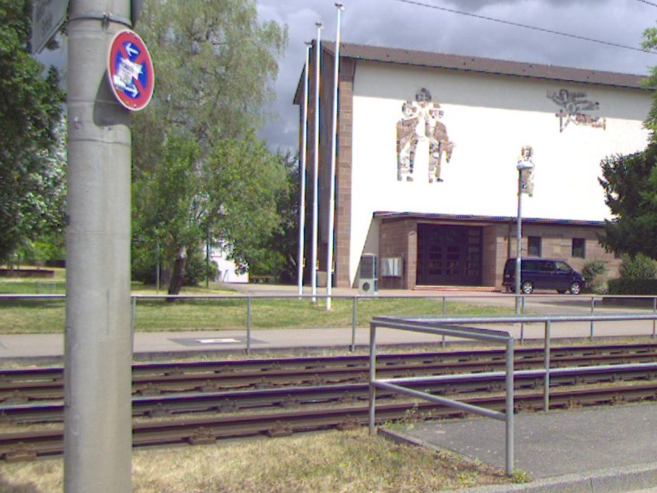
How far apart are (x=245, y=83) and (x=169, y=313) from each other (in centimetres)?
1546

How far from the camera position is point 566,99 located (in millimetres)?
56403

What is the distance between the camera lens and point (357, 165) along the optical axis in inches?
2095

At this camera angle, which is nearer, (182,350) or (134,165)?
(182,350)

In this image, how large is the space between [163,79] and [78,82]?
4.01 metres

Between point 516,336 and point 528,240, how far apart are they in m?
33.1

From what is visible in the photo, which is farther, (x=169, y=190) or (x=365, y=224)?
(x=365, y=224)

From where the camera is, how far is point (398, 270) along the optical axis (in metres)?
47.0

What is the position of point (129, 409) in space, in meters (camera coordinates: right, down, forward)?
(-2.09, 1.67, 8.96)

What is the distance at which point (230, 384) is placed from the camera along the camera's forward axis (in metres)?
10.8

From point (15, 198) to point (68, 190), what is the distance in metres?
1.92

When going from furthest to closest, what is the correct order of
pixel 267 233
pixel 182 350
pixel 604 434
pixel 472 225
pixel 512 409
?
pixel 267 233 > pixel 472 225 > pixel 182 350 > pixel 512 409 > pixel 604 434

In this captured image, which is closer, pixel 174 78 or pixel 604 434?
pixel 604 434

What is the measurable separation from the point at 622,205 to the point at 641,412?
84.8ft

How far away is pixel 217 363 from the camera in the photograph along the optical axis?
41.2ft

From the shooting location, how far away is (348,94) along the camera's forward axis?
53201 millimetres

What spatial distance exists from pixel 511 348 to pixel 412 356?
2.06 metres

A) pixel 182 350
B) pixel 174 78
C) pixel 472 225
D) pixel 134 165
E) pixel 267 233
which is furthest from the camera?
pixel 267 233

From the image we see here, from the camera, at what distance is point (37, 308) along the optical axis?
18.0m

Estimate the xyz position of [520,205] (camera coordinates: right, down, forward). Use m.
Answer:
(13.25, -2.67, 55.62)

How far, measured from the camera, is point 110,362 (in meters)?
11.9

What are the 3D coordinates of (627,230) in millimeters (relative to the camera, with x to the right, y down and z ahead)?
(11081, -598, 29556)

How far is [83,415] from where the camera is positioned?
8.53m
